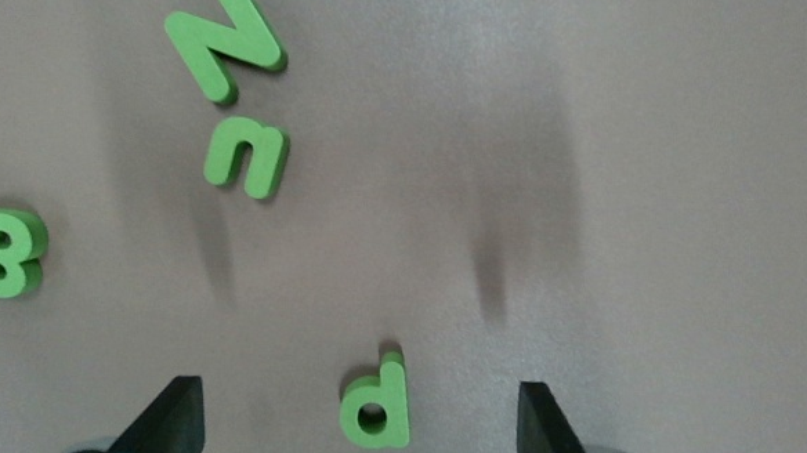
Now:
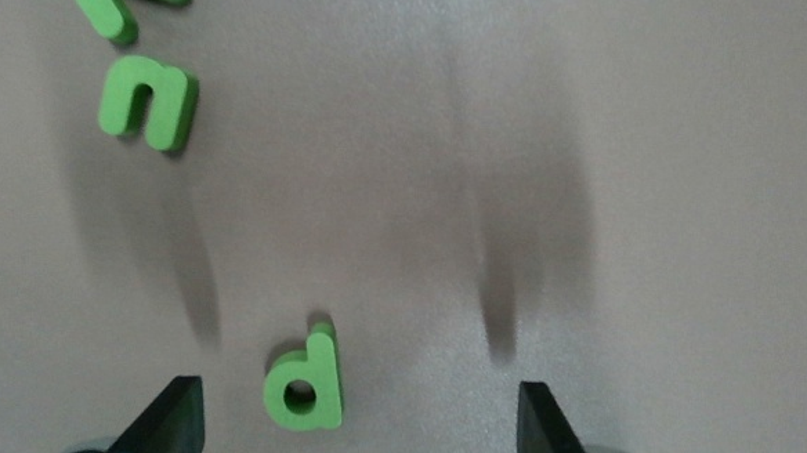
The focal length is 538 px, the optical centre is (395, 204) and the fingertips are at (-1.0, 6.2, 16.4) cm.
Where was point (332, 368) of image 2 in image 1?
[402, 392]
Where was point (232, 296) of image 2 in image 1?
[313, 327]
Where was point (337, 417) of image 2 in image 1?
[405, 437]
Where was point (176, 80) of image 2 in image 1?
[273, 138]
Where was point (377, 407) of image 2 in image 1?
[439, 428]
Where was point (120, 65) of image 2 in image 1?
[225, 125]
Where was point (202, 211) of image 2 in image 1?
[288, 251]
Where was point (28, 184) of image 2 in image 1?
[136, 225]
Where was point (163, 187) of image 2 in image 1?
[255, 229]
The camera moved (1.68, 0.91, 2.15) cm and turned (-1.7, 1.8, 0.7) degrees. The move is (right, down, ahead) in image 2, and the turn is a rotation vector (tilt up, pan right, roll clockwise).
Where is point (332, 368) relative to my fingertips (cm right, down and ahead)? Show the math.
Match in image 1: (402, 392)
Lens distortion: small
Corrected for the turn = (402, 392) rotated by (1.7, -1.8, -0.7) degrees = (387, 374)
Disparity in x = 387 - 332 = 55 px
Pixels from centre = 387 - 395 = -8 px
Depth = (focal length * move right - pixels from centre * move ahead) / disparity = (538 * 1.68 - (-8) * 2.15) / 55 = (903.84 - (-17.2)) / 55 = 921.04 / 55 = 16.7 cm
Right of the camera = (x - centre x) * depth / focal length = (332 - 395) * 16.7 / 538 = -2.0 cm
Down from the camera = (y - centre y) * depth / focal length = (368 - 204) * 16.7 / 538 = 5.1 cm
From the fingertips = (right, down, depth) - fingertips = (-2.0, 5.1, 16.7) - (-1.0, 6.2, 16.4) = (-1.0, -1.1, 0.3) cm
Between the fingers? maybe
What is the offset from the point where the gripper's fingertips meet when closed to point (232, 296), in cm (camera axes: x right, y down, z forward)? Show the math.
Match in image 1: (313, 327)
Lens distortion: small
Corrected for the turn = (313, 327) rotated by (1.7, -1.8, -0.7) degrees = (298, 312)
Disparity in x = 298 - 232 = 66 px
Pixels from centre = 298 - 395 = -97 px
Depth = (focal length * move right - pixels from centre * move ahead) / disparity = (538 * 1.68 - (-97) * 2.15) / 66 = (903.84 - (-208.55)) / 66 = 1112.39 / 66 = 16.9 cm
Right of the camera = (x - centre x) * depth / focal length = (232 - 395) * 16.9 / 538 = -5.1 cm
Down from the camera = (y - centre y) * depth / focal length = (296 - 204) * 16.9 / 538 = 2.9 cm
From the fingertips = (right, down, depth) - fingertips = (-5.1, 2.9, 16.9) - (-1.0, 6.2, 16.4) = (-4.1, -3.3, 0.5) cm
Between the fingers? no
